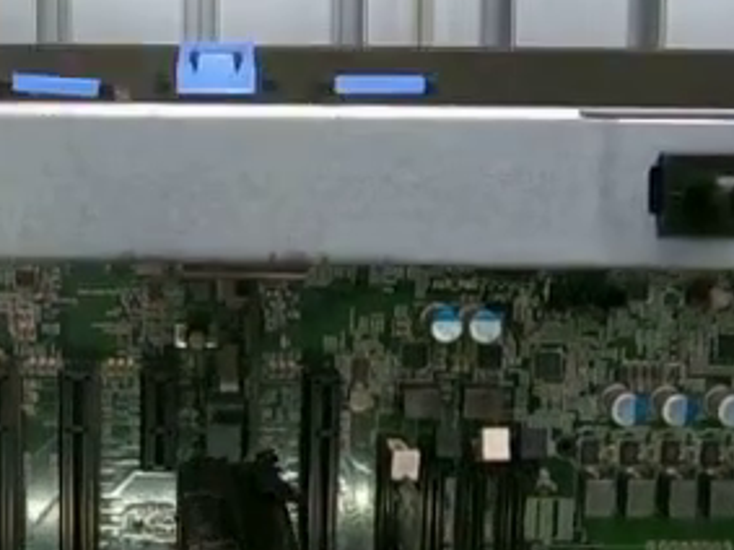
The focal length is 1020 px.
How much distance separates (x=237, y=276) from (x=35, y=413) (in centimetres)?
6.3

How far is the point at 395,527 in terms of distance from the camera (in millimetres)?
273

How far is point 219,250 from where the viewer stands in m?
0.108

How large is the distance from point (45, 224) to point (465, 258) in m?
0.045

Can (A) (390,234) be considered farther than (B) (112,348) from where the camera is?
No

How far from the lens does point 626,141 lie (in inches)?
4.46

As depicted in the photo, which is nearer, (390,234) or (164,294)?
(390,234)

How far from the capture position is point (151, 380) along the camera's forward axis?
259 mm

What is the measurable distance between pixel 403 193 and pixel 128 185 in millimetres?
29

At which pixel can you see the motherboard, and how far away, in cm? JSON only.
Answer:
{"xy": [600, 421], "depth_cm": 27.8}

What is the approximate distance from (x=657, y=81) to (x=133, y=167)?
19.3cm

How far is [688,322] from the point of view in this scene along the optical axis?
0.278 meters

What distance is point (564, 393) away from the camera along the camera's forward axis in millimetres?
277

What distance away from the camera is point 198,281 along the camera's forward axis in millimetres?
259

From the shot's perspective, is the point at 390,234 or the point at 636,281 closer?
the point at 390,234

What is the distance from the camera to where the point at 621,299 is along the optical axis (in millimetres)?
272

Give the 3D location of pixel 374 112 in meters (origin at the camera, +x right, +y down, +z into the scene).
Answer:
(0.001, -0.017, 0.109)

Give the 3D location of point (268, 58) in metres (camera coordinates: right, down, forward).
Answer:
(-0.025, -0.055, 0.256)
